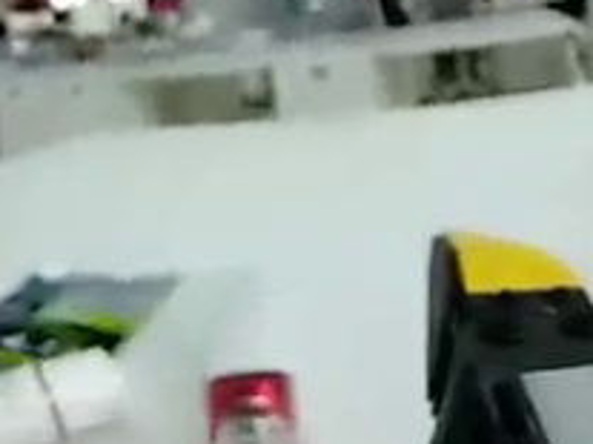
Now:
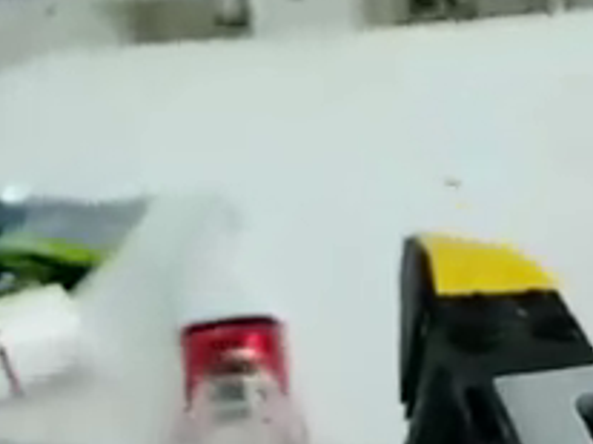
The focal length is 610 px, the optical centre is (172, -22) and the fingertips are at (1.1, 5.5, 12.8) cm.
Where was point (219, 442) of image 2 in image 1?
out of view
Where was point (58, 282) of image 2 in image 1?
[97, 346]
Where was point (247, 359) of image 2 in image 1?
[261, 405]
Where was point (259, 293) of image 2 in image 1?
[277, 356]
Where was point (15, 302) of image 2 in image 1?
[59, 363]
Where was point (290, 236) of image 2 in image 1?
[314, 311]
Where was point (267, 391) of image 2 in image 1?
[277, 429]
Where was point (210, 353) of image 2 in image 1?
[229, 399]
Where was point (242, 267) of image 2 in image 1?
[268, 341]
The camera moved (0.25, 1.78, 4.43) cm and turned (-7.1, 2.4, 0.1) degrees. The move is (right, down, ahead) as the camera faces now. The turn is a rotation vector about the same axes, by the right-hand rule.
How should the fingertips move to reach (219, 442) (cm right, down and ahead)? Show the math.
Match in image 1: out of view, so can't triangulate
Depth by eye: about 14.4 cm
Right of the camera: about 1.4 cm
Down from the camera: about 14.0 cm
From the fingertips = (right, down, depth) - fingertips = (1.4, 14.0, 14.4) - (1.1, 5.5, 12.8) = (0.3, 8.5, 1.6) cm
Would closing now pinch that exact spot? no
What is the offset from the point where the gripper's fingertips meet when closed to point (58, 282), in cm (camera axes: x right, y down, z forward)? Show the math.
Match in image 1: (97, 346)
Lens distortion: too large to triangulate
Depth by eye: about 29.1 cm
Right of the camera: about -6.1 cm
Down from the camera: about 16.2 cm
From the fingertips = (right, down, depth) - fingertips = (-6.1, 16.2, 29.1) - (1.1, 5.5, 12.8) = (-7.2, 10.7, 16.3) cm
Would closing now pinch that exact spot? no
